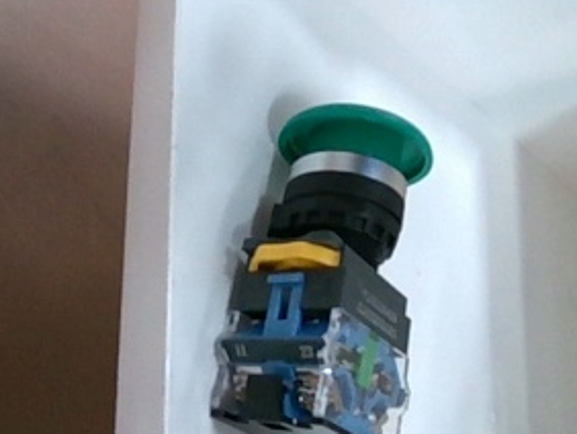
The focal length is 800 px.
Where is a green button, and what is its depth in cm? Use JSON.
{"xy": [373, 132], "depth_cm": 21.1}
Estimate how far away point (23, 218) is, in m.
0.242
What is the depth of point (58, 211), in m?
0.253
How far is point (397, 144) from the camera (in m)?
0.211
